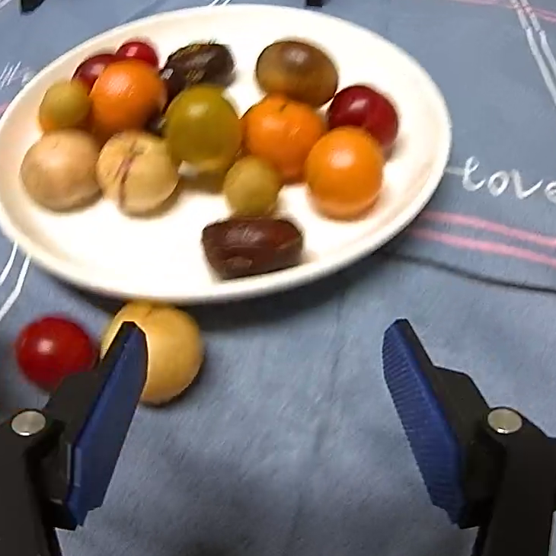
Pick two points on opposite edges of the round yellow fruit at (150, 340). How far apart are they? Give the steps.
True span ≈ 3.7 cm
Edge pixels: (122, 307), (189, 385)
Apparent span = sqrt((189 - 122)^2 + (385 - 307)^2) = 103 px
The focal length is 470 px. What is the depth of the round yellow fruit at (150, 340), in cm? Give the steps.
Depth = focal length * true span / apparent span = 470 * 3.7 / 103 = 16.9 cm
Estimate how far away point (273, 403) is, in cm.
16.6
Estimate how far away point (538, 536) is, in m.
0.045
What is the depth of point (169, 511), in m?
0.136
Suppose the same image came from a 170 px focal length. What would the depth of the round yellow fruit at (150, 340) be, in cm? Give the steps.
Depth = focal length * true span / apparent span = 170 * 3.7 / 103 = 6.1 cm
